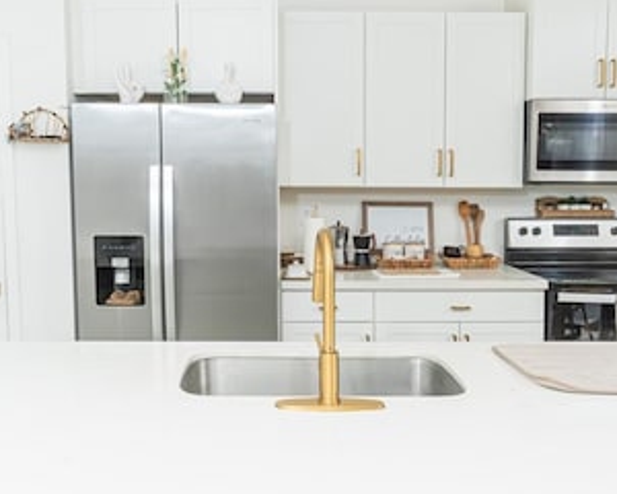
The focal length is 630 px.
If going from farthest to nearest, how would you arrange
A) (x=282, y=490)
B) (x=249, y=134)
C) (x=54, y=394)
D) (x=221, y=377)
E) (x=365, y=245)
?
1. (x=365, y=245)
2. (x=249, y=134)
3. (x=221, y=377)
4. (x=54, y=394)
5. (x=282, y=490)

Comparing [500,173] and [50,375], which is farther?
[500,173]

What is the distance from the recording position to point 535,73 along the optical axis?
3118 millimetres

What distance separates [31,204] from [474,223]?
228 cm

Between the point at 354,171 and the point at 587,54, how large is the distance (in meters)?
1.34

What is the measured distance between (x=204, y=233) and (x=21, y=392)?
1330mm

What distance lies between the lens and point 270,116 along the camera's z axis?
2.77 metres

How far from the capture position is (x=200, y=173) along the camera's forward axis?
2810 millimetres

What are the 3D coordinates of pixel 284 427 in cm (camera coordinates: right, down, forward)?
(-5, 37, 139)

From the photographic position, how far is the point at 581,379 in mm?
1585

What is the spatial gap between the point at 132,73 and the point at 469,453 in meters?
2.38

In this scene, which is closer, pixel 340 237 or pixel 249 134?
pixel 249 134

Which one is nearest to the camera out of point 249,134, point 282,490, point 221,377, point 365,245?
point 282,490

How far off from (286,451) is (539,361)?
823 mm

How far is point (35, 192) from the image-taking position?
303 cm

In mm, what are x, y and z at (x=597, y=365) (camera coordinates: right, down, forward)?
(773, 308, 1693)

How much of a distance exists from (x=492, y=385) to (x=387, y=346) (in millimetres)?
410

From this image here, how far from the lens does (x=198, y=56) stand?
122 inches

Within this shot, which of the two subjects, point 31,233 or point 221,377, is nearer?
point 221,377

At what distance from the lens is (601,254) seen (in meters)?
3.46

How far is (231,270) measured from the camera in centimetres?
288

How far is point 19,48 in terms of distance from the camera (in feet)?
9.55

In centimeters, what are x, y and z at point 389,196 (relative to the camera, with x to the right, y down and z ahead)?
(47, -30, 357)
